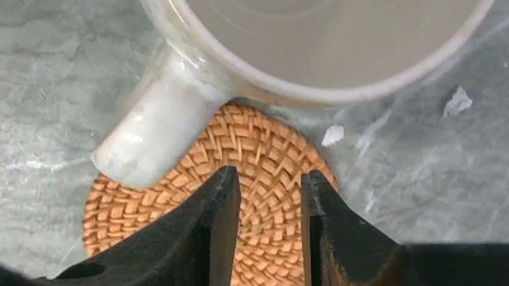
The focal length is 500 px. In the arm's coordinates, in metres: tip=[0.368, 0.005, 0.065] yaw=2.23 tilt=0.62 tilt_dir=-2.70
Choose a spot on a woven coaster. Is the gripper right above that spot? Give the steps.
Woven coaster: at (269, 153)
Where the gripper would land: (261, 123)
Offset right in the image: about 0.004 m
Offset up in the image: about -0.013 m
Image right, in the arm's axes = (cos(yaw), sin(yaw)) = (cos(2.23), sin(2.23)) = (-0.612, 0.790)
Image up, in the arm's axes = (-sin(yaw), cos(yaw)) = (-0.790, -0.612)
Move = offset right * image right + offset up * image up = 0.004 * (-0.612, 0.790) + (-0.013) * (-0.790, -0.612) = (0.008, 0.011) m
Target = tip + move = (0.368, 0.005) + (0.008, 0.011) = (0.376, 0.016) m
Length of the move = sqrt(0.008^2 + 0.011^2) = 0.014 m
Lined up (within 0.02 m)? 0.014 < 0.02, so yes
